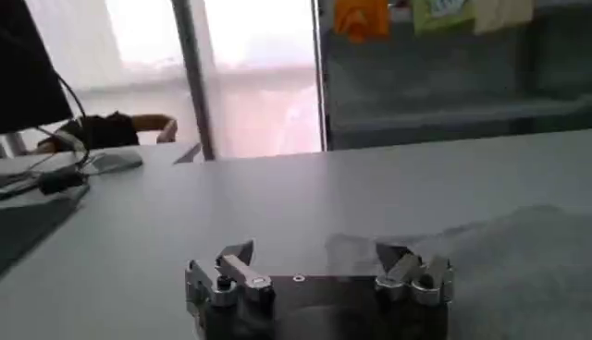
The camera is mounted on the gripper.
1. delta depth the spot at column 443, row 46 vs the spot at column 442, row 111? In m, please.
0.22 m
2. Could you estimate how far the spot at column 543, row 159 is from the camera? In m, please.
0.48 m
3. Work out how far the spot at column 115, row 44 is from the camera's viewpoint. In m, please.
1.66 m
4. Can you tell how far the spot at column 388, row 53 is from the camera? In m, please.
1.38 m
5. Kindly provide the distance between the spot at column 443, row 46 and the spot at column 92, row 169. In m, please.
1.42 m
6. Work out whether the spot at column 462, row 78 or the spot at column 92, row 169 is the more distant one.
the spot at column 462, row 78
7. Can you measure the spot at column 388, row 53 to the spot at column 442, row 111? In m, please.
0.42 m
